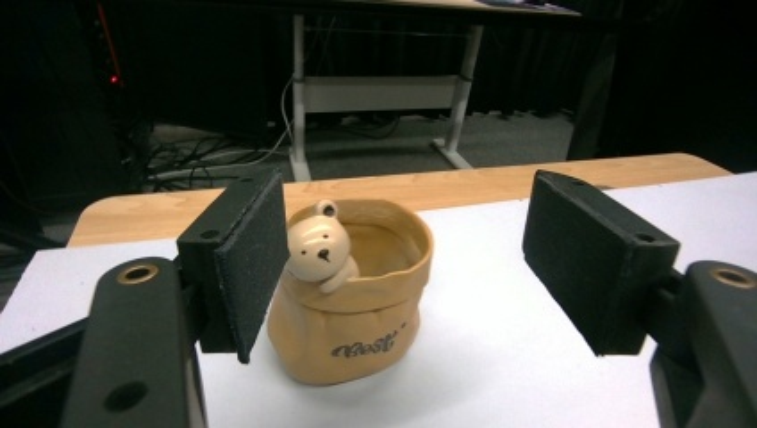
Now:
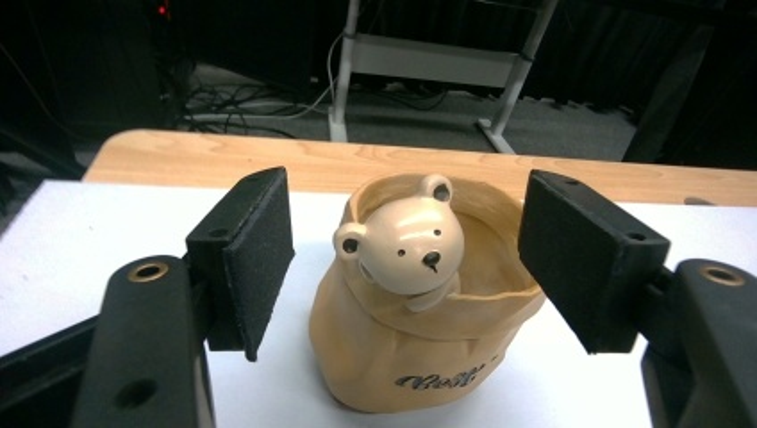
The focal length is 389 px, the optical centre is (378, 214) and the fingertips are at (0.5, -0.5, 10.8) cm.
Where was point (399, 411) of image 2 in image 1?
[344, 380]
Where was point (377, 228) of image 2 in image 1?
[289, 240]
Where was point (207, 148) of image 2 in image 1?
[173, 204]
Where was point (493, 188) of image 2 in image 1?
[391, 203]
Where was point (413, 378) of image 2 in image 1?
[343, 348]
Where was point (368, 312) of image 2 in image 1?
[299, 302]
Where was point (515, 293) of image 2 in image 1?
[398, 272]
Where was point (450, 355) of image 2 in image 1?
[365, 325]
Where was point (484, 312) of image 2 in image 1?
[378, 288]
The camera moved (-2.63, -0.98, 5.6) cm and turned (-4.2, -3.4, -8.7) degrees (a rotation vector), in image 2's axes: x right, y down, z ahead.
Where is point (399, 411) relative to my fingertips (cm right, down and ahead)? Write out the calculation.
In image 1: (344, 380)
Lens distortion: small
With the camera's turn undone = (344, 380) rotated by (4.2, 3.4, 8.7) degrees = (346, 342)
Shift in y = 342 − 411 = -69 px
Pixels from centre = 342 − 214 = 128 px
Depth = (focal length × move down − pixels from centre × move ahead) / shift = (389 × (-0.98) − 128 × 5.6) / (-69) = (-381.22 − 716.8) / (-69) = -1098.02 / (-69) = 15.9 cm
Right of the camera = (x − centre x) × depth / focal length = (399 − 378) × 15.9 / 389 = 0.9 cm
Down from the camera = (y − centre y) × depth / focal length = (411 − 214) × 15.9 / 389 = 8.1 cm
Offset = (right, down, depth) − fingertips = (0.9, 8.1, 15.9) − (0.5, -0.5, 10.8) = (0.4, 8.6, 5.1) cm
Between the fingers? no
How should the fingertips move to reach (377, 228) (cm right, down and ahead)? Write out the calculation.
In image 1: (289, 240)
Lens distortion: small
With the camera's turn undone = (289, 240) rotated by (4.2, 3.4, 8.7) degrees = (312, 200)
Shift in x = 312 − 377 = -65 px
Pixels from centre = 312 − 378 = -66 px
Depth = (focal length × move right − pixels from centre × move ahead) / shift = (389 × (-2.63) − (-66) × 5.6) / (-65) = (-1023.07 − (-369.6)) / (-65) = -653.47 / (-65) = 10.1 cm
Right of the camera = (x − centre x) × depth / focal length = (377 − 378) × 10.1 / 389 = 0.0 cm
Down from the camera = (y − centre y) × depth / focal length = (228 − 214) × 10.1 / 389 = 0.4 cm
Offset = (right, down, depth) − fingertips = (0.0, 0.4, 10.1) − (0.5, -0.5, 10.8) = (-0.5, 0.9, -0.7) cm
Between the fingers? yes
